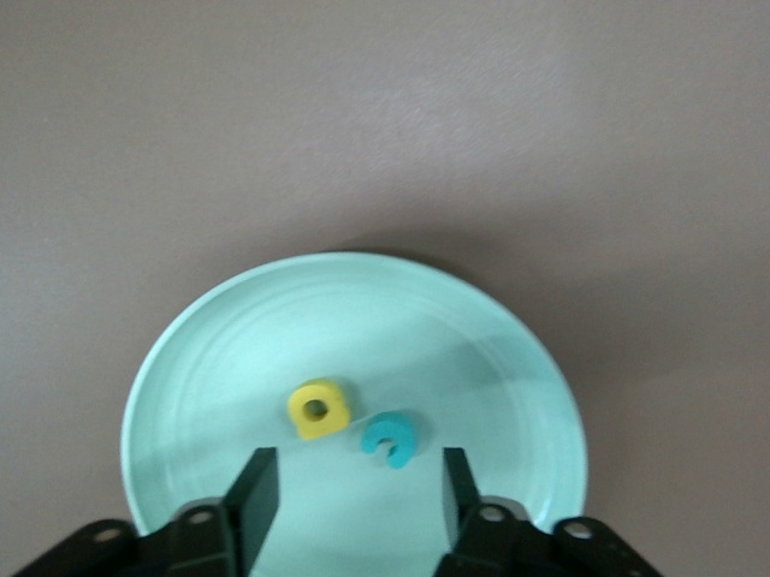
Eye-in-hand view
[request] So how far away from us is the green plate at x=217, y=350 in this picture? No need to be exact.
[reply] Roughly 20 cm
[request] How do I reposition the tool tip sideways and up or down so it's aimed at the green plate at x=217, y=350? No need to be exact.
[reply] Left: 6 cm; up: 4 cm
